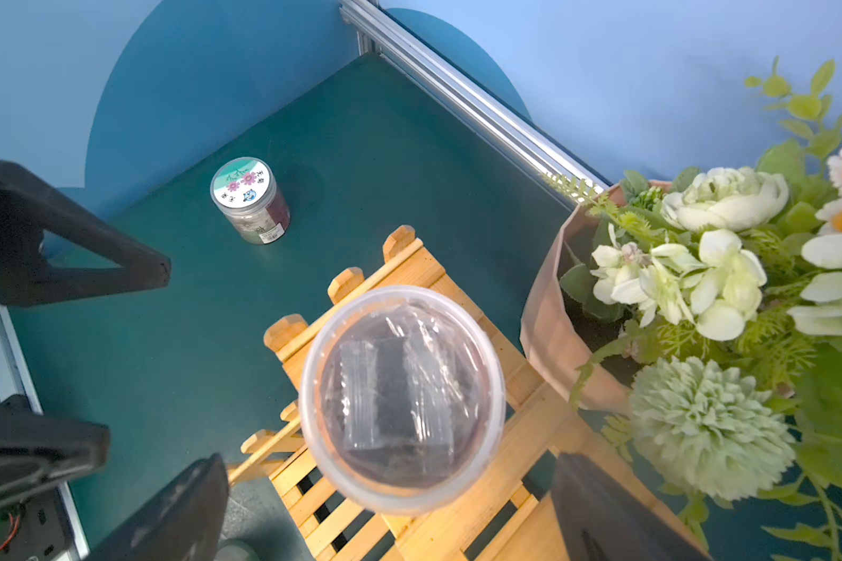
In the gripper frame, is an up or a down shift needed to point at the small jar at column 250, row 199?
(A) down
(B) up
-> A
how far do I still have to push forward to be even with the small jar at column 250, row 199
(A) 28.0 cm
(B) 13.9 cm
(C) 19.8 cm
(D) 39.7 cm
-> D
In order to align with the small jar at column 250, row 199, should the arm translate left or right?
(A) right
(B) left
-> B
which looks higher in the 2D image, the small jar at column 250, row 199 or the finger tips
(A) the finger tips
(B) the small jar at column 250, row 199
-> B
